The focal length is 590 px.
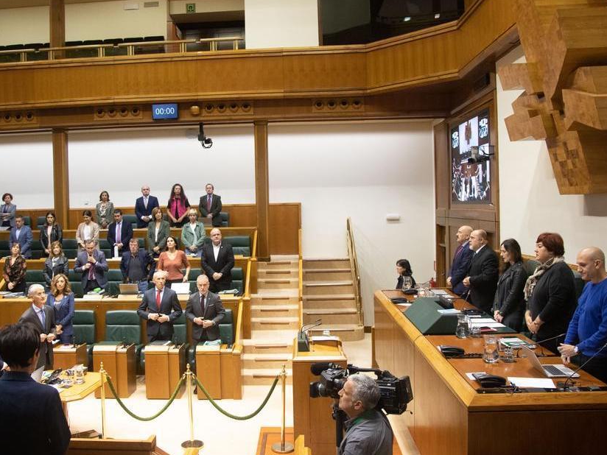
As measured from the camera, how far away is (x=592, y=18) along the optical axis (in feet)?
13.7

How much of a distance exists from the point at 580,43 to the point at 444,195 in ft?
19.0

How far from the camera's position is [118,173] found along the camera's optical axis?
11310mm

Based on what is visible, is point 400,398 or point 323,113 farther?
point 323,113

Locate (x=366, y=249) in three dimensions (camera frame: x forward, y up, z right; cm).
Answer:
(1081, -39, 112)

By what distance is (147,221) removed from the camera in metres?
9.53

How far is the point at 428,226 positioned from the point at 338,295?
2.25 m

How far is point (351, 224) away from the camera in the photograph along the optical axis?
1085cm

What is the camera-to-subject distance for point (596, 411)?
2782 millimetres

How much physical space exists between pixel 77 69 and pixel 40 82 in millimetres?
700

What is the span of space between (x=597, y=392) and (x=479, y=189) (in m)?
5.46

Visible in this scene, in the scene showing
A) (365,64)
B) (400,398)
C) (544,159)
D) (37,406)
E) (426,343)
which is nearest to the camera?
(37,406)

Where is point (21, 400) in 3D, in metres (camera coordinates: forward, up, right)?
(2.10, -0.64, -1.04)

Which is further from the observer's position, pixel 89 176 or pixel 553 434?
pixel 89 176

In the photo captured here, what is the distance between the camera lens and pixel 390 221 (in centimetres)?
1078

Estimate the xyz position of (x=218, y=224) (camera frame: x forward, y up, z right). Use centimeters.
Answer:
(1004, 6, -147)

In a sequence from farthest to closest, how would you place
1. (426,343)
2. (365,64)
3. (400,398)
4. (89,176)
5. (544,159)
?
(89,176) → (365,64) → (544,159) → (426,343) → (400,398)

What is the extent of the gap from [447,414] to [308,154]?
808 cm

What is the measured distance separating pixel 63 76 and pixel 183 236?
3.63 m

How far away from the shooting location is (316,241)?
10946 millimetres

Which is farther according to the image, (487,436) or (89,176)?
(89,176)

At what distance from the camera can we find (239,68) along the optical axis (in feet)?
31.3

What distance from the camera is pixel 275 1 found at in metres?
10.2
